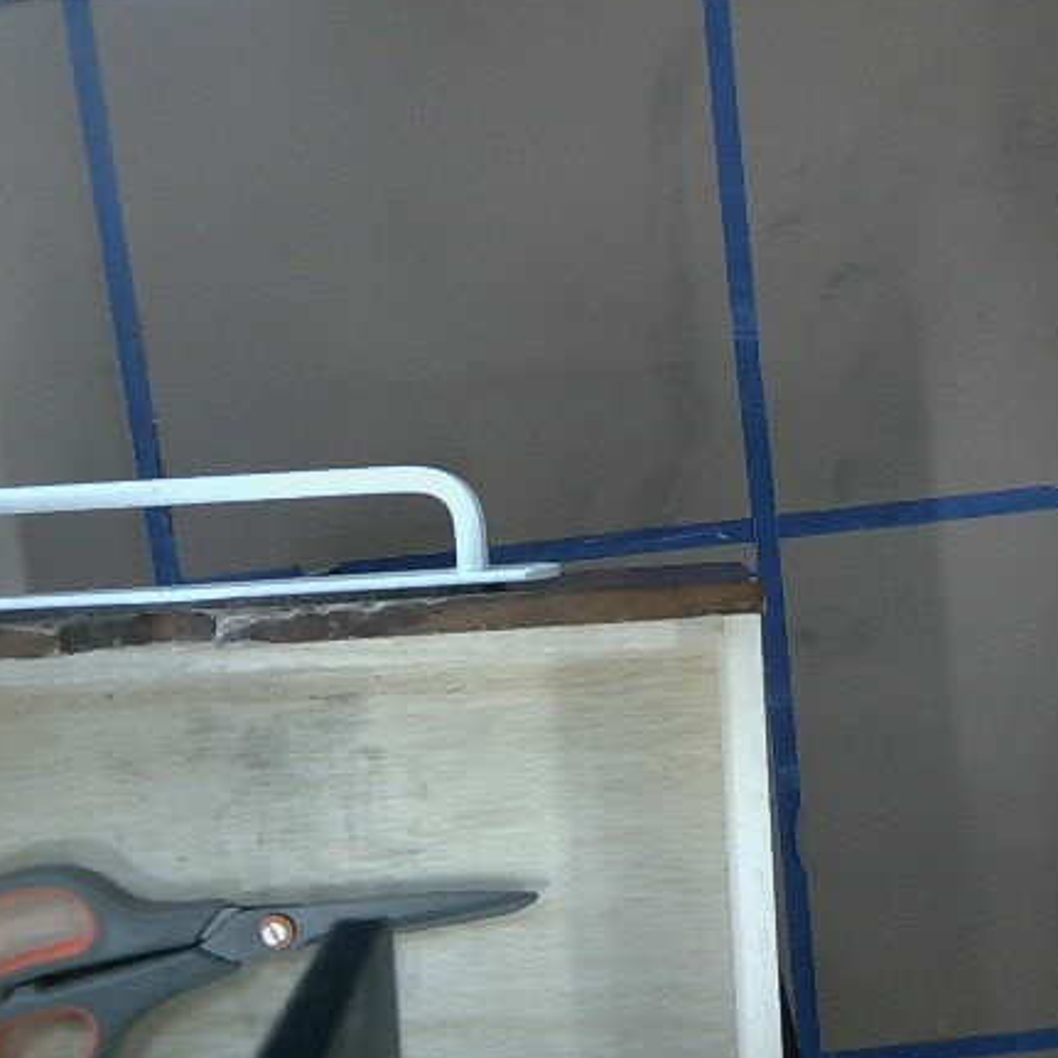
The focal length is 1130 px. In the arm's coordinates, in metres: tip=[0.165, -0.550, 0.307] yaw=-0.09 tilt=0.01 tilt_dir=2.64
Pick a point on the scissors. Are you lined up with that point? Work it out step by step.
Scissors: pixel (84, 953)
Going straight down, the gripper lands at: (691, 647)
Gap right in the picture ≈ -0.195 m
Gap up in the picture ≈ -0.097 m
Picture right, in the arm's axes = (cos(yaw), sin(yaw)) = (cos(-0.09), sin(-0.09)) = (0.996, -0.090)
Picture up, in the arm's axes = (-sin(yaw), cos(yaw)) = (0.090, 0.996)
Move = gap right × picture right + gap up × picture up = -0.195 × (0.996, -0.090) + (-0.097) × (0.090, 0.996) = (-0.203, -0.079) m
Target = tip + move = (0.165, -0.550) + (-0.203, -0.079) = (-0.038, -0.629) m
Distance to move = √((-0.203)² + (-0.079)²) = 0.218 m
Lined up (within 0.02 m)? 0.218 ≥ 0.02, so no
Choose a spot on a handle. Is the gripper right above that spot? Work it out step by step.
Handle: pixel (13, 929)
Going straight down, the gripper lands at: (691, 647)
Gap right in the picture ≈ -0.220 m
Gap up in the picture ≈ -0.090 m
Picture right, in the arm's axes = (cos(yaw), sin(yaw)) = (cos(-0.09), sin(-0.09)) = (0.996, -0.090)
Picture up, in the arm's axes = (-sin(yaw), cos(yaw)) = (0.090, 0.996)
Move = gap right × picture right + gap up × picture up = -0.220 × (0.996, -0.090) + (-0.090) × (0.090, 0.996) = (-0.227, -0.070) m
Target = tip + move = (0.165, -0.550) + (-0.227, -0.070) = (-0.062, -0.620) m
Distance to move = √((-0.227)² + (-0.070)²) = 0.238 m
Lined up (within 0.02 m)? 0.238 ≥ 0.02, so no
